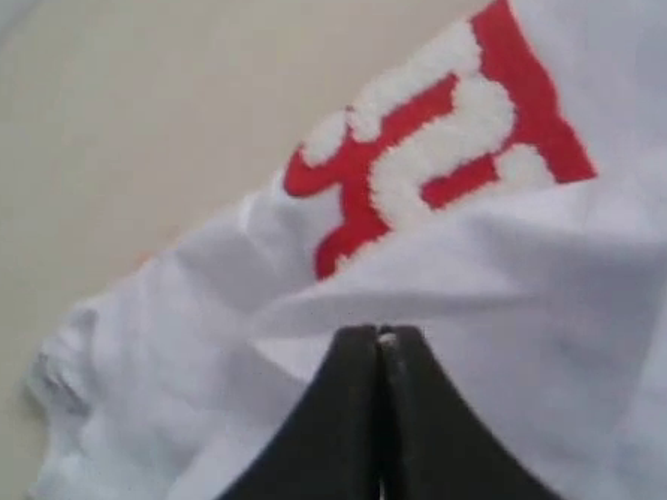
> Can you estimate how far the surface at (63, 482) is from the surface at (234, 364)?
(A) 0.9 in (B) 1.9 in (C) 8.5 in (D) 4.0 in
D
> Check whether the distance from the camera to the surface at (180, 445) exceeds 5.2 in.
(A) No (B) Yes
B
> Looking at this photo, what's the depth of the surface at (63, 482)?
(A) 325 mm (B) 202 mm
A
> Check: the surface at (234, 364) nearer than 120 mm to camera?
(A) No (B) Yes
A
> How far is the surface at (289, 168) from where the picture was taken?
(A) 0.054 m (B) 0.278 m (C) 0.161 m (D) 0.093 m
B
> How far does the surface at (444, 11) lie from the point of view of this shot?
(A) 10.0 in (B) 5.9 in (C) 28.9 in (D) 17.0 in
A
